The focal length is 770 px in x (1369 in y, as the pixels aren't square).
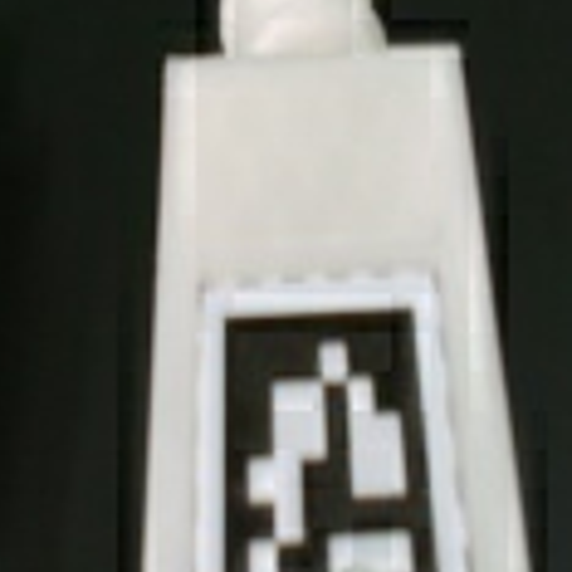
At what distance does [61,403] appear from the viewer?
0.666 ft

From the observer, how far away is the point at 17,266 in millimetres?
215

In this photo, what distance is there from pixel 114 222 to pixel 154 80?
31 millimetres

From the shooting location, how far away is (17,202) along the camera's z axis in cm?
22.1

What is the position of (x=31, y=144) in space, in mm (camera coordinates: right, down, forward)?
(-74, -23, 228)

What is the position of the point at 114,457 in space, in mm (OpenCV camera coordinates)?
(-44, 25, 199)

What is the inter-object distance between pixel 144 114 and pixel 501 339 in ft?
0.361

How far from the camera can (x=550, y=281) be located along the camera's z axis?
22.2 centimetres

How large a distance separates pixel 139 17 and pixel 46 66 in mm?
29

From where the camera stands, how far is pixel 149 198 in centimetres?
22.3

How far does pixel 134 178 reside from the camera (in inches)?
8.87

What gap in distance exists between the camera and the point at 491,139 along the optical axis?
23.6cm

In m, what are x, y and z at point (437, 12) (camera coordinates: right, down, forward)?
(0.048, -0.049, 0.250)

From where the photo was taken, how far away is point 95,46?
240mm

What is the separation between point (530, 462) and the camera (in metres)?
0.204

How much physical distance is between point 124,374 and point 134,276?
17 millimetres

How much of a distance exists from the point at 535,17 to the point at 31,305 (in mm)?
163
